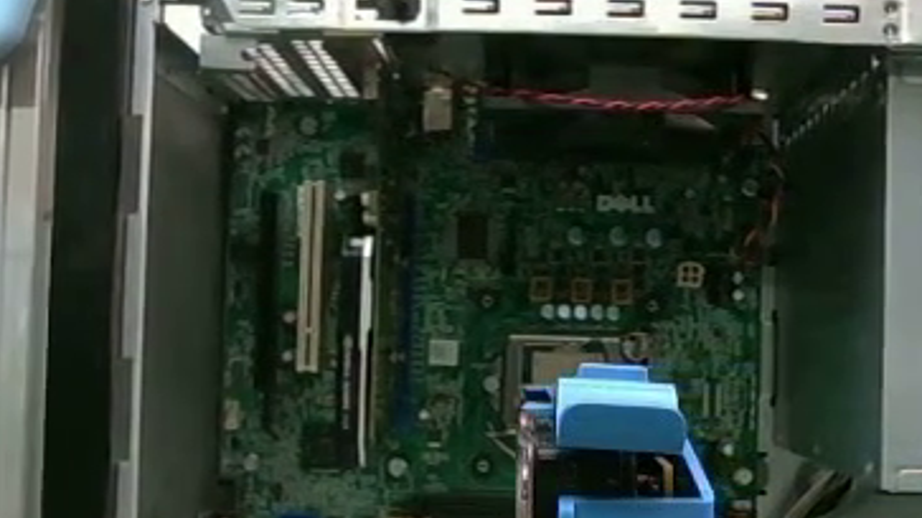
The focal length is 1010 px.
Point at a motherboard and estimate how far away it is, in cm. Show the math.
Position in the image: (443, 245)
Edge pixels: (227, 359), (760, 376)
Size in the image = √((760 - 227)² + (376 - 359)²) = 533 px
Real size ≈ 24.2 cm
Depth = focal length · real size / size in the image = 1010 · 24.2 / 533 = 45.9 cm
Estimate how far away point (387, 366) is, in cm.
40.4
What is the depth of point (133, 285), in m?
0.306
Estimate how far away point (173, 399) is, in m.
0.400
